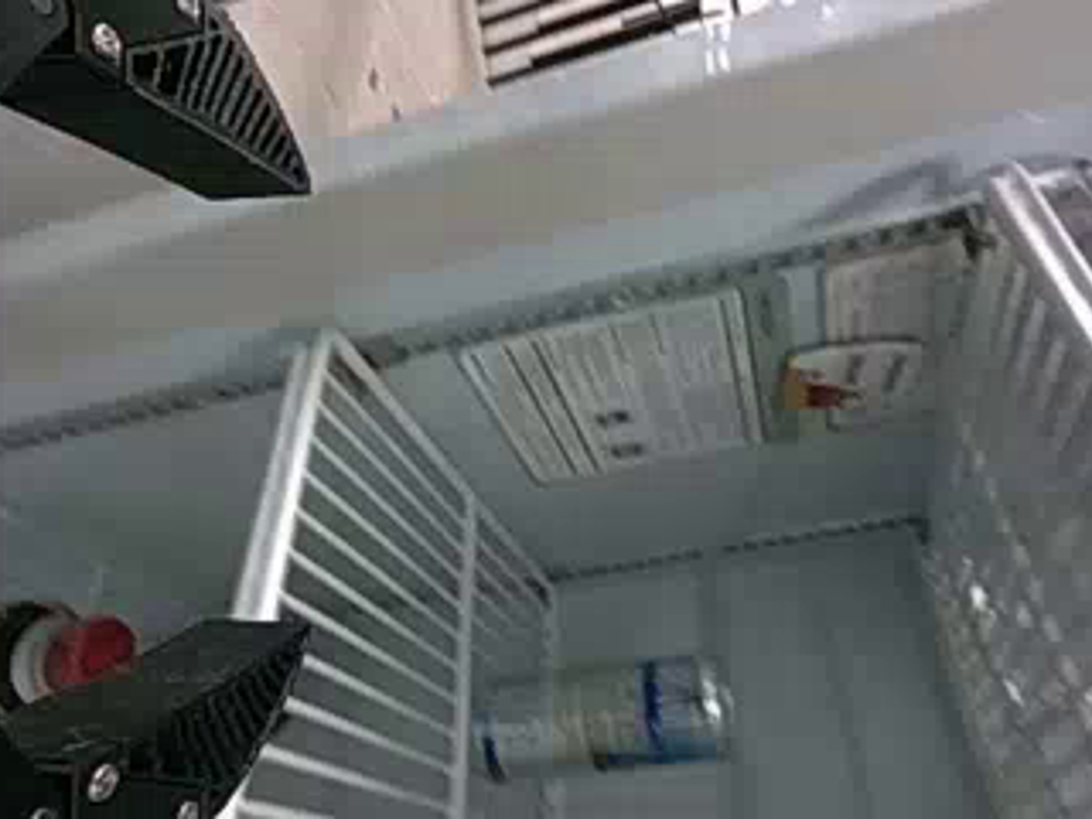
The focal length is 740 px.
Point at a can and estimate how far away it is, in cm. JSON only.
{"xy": [605, 718], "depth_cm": 36.3}
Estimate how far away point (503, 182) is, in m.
0.29
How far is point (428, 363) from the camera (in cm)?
37.0
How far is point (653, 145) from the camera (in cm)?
27.8
